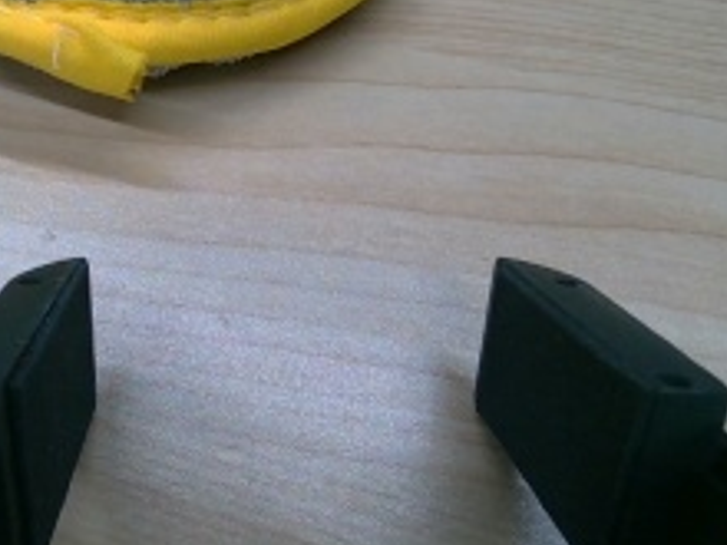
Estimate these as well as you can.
Along the camera's viewing axis, the point at (x=603, y=424) is 7.4 cm out.
Along the camera's viewing axis, the point at (x=404, y=51) is 14.7 cm out.
Along the camera's viewing axis, the point at (x=632, y=295) is 12.6 cm out.
